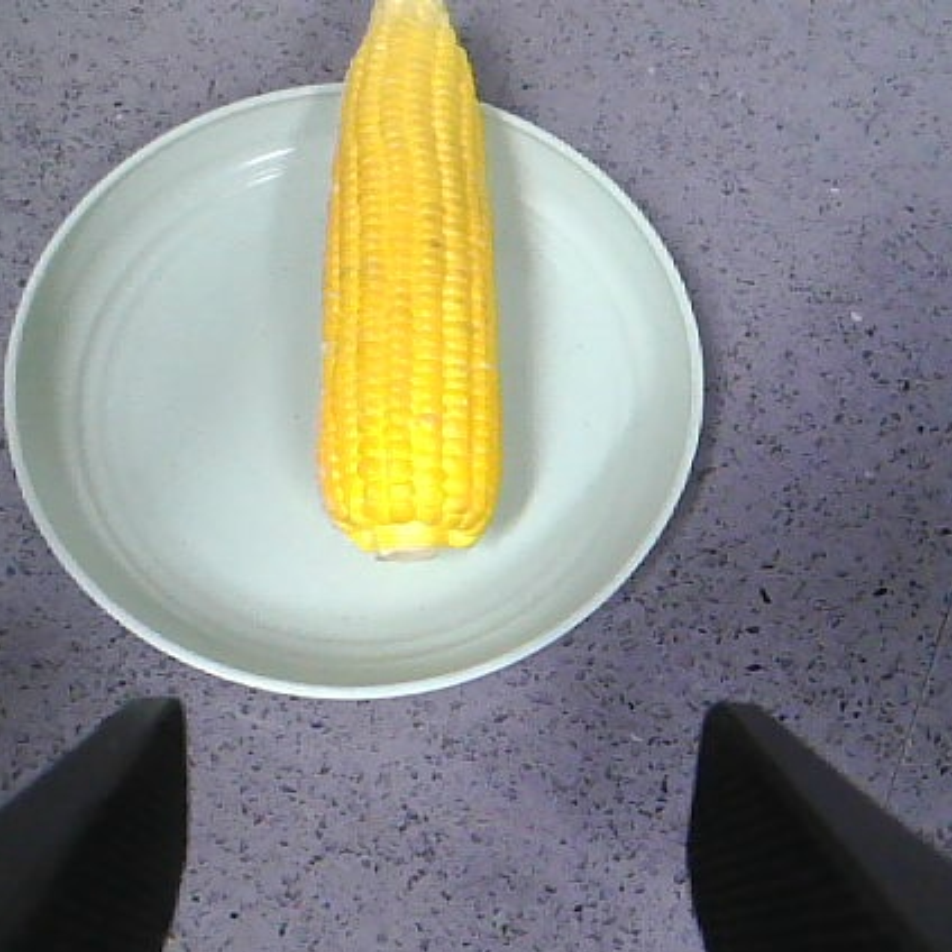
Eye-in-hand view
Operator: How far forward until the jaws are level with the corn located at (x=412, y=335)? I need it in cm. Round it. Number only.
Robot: 17
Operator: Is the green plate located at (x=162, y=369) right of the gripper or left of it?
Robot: left
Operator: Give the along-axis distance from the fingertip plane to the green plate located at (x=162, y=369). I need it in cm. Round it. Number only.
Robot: 22
